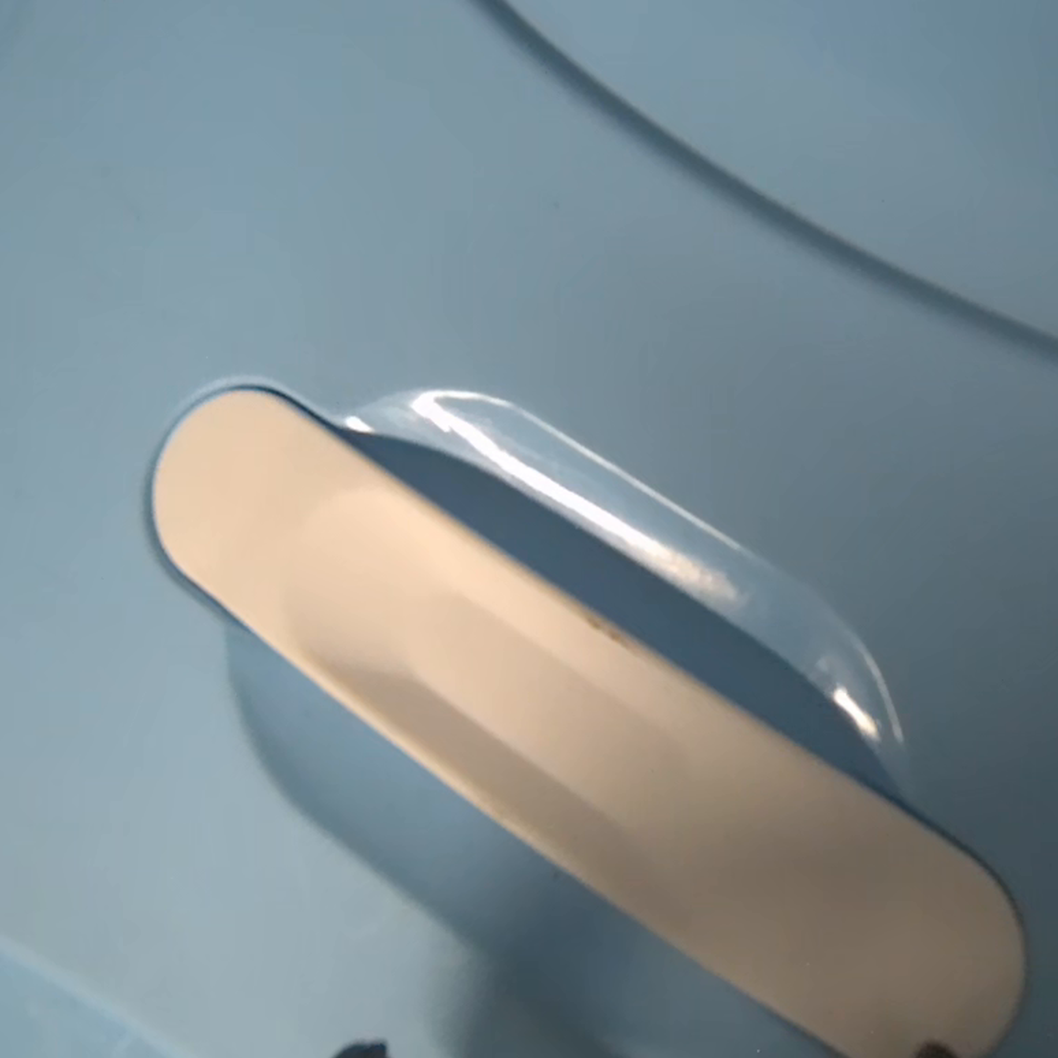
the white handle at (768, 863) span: 11.3 centimetres
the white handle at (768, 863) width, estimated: 2.4 centimetres
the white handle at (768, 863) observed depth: 9.8 centimetres
